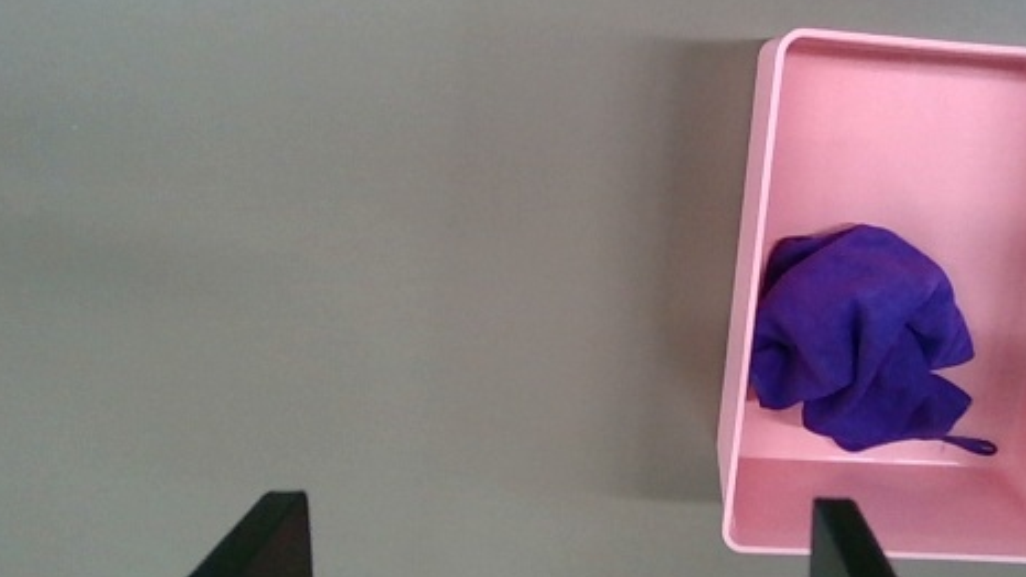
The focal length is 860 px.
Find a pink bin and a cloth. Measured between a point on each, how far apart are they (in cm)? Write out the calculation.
Pink bin: at (1024, 164), depth: about 58.0 cm
Cloth: at (857, 322), depth: about 53.4 cm
Difference across the image: about 16.3 cm
Depth difference = 58.0 - 53.4 = 4.6 cm
Total distance = sqrt(difference across the image^2 + depth difference^2) = sqrt(16.3^2 + 4.6^2) = 16.9 cm
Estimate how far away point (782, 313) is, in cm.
55.4
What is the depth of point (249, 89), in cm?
55.0
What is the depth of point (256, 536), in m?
0.13
